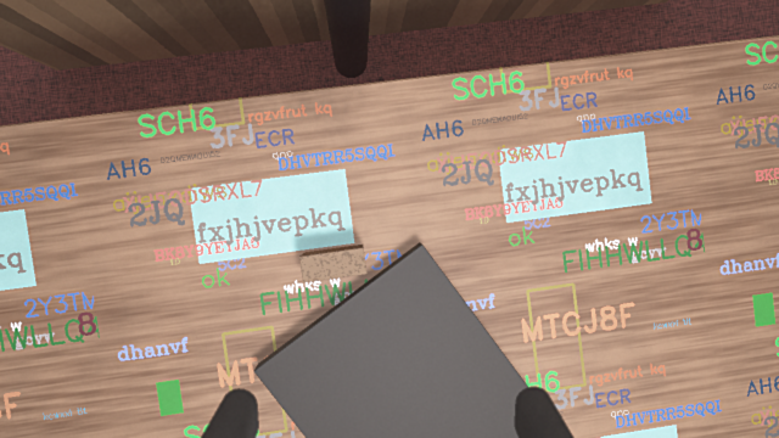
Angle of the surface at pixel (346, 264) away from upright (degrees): 90
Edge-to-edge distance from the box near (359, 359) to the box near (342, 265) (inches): 0.5
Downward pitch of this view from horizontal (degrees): 86
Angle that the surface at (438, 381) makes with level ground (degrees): 0
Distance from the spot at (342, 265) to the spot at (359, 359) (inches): 3.9
